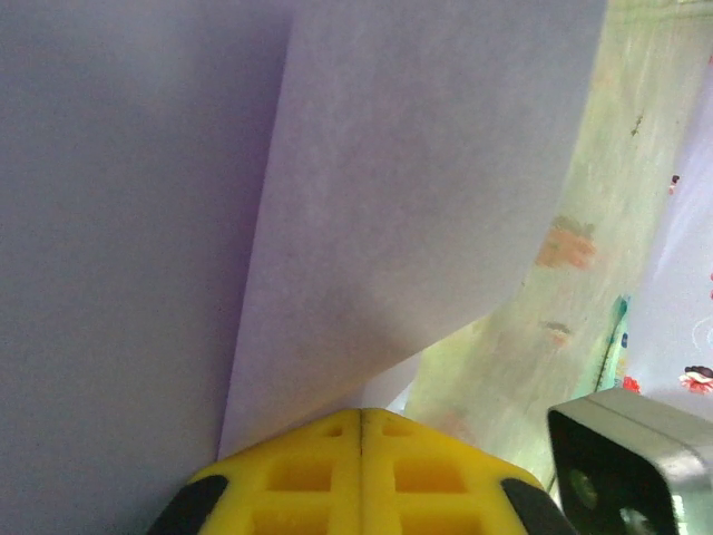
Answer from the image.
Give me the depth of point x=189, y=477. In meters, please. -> Approximately 0.064 m.
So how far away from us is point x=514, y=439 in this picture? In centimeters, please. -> Estimated at 22.7 cm.
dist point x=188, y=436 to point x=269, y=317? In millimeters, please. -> About 21 mm, straight-line.
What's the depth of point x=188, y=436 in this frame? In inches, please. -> Looks like 2.5 in.
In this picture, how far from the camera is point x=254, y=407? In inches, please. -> Point x=254, y=407 sits about 2.8 in away.
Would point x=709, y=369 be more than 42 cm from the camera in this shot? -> Yes.
